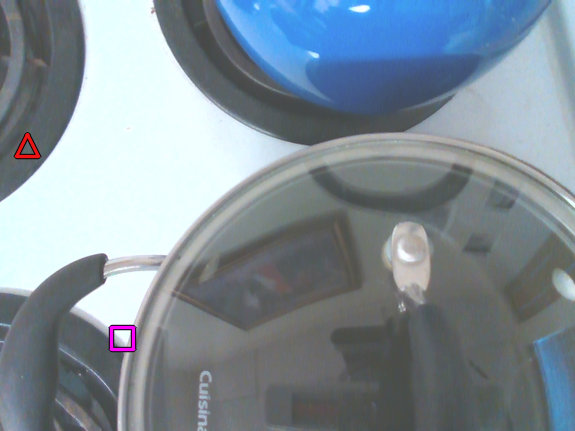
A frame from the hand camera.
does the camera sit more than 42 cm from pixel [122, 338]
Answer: No.
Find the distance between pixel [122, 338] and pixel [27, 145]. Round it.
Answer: 11 cm.
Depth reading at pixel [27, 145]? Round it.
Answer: 29 cm.
